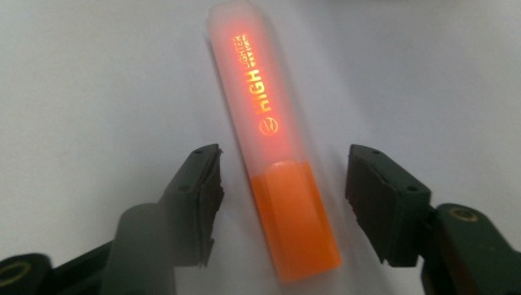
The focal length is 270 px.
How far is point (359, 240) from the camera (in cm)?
10.8
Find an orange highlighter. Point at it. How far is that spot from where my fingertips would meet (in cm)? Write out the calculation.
Where the fingertips would meet: pixel (281, 162), depth ≈ 11.2 cm
Orange highlighter: pixel (290, 207), depth ≈ 9.7 cm
Forward = object depth − fingertip depth = 9.7 − 11.2 = -1.5 cm
Right of the fingertips ≈ 0.2 cm
Down from the fingertips ≈ 1.5 cm
Distance = √(forward² + right² + down²) = √((-1.5)² + 0.2² + 1.5²) = 2.1 cm
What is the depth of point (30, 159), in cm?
12.0
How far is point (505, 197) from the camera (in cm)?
10.9
